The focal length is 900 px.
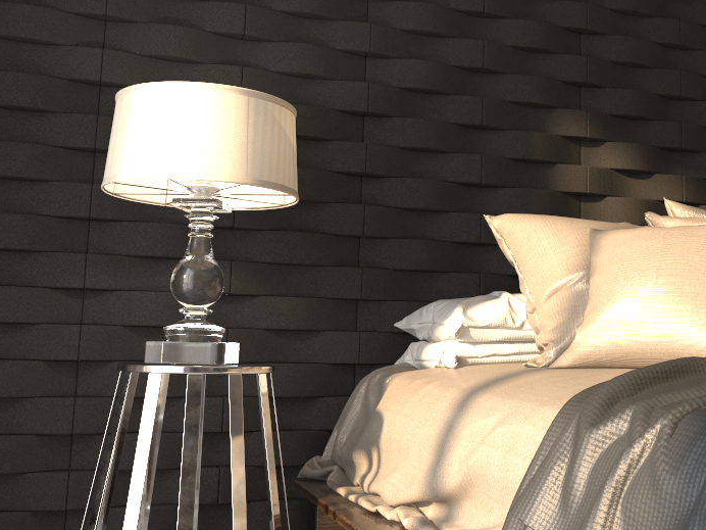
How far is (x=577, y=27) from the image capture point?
10.2 feet

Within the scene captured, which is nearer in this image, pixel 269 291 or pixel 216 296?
pixel 216 296

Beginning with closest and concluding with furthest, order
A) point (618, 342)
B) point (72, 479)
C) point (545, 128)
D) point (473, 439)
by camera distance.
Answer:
point (473, 439) → point (618, 342) → point (72, 479) → point (545, 128)

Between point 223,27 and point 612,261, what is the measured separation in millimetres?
1422

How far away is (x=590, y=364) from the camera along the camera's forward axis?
2033 millimetres

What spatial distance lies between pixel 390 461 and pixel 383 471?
0.05 metres

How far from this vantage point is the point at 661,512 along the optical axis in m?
1.14

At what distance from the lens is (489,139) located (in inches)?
119

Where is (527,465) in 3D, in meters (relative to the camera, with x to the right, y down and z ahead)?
(0.30, 0.35, 1.56)

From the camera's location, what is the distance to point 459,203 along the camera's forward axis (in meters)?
2.96

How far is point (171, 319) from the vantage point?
2.68 meters

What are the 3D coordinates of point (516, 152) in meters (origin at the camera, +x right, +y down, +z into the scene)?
(0.56, -0.38, 3.01)

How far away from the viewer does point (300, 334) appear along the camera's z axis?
2804 mm

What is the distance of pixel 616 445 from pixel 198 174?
1.13 metres

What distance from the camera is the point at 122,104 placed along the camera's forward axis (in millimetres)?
2139

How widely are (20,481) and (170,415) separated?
0.41 meters

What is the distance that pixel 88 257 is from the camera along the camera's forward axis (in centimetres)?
263

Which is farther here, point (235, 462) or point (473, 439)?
point (235, 462)

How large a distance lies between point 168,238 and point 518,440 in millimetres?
1405

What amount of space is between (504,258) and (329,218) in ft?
2.00

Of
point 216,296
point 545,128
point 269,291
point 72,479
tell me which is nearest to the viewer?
point 216,296

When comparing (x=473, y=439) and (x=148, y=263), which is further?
(x=148, y=263)

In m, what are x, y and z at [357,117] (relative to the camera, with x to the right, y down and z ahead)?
(0.02, -0.48, 2.91)
